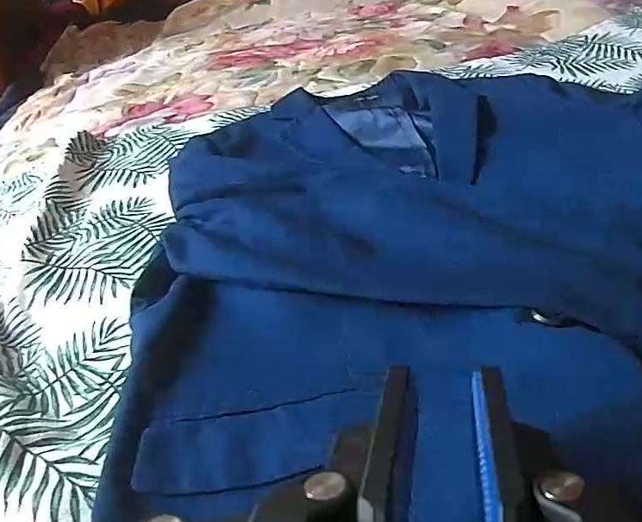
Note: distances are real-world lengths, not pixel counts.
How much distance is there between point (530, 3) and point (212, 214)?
0.800m

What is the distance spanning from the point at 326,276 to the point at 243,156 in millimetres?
242

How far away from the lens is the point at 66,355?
33.8cm

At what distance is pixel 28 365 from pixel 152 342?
0.403 feet

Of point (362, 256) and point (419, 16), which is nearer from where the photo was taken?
point (362, 256)

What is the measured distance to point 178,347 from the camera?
0.305 meters

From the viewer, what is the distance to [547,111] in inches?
18.45

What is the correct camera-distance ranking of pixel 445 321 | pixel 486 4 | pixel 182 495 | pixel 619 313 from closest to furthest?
1. pixel 182 495
2. pixel 619 313
3. pixel 445 321
4. pixel 486 4

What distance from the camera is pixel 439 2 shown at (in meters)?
1.131

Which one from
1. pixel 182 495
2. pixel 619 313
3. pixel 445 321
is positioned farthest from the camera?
pixel 445 321

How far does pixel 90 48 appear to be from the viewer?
1322 millimetres

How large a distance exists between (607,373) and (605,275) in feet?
0.270

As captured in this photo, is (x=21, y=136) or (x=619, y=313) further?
(x=21, y=136)

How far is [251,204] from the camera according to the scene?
1.370 feet

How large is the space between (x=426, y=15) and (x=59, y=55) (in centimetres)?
101.8

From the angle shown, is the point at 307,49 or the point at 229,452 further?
the point at 307,49

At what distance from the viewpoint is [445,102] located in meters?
0.492

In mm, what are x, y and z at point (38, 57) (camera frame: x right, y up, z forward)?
(-825, 539, 1254)

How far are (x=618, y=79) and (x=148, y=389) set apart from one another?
623 mm

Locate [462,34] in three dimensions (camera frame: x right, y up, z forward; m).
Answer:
(0.231, 0.393, 0.834)

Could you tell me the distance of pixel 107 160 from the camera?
62.3cm

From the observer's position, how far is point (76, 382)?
12.44 inches

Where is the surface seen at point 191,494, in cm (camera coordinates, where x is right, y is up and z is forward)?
(-6.2, -10.2, 21.5)
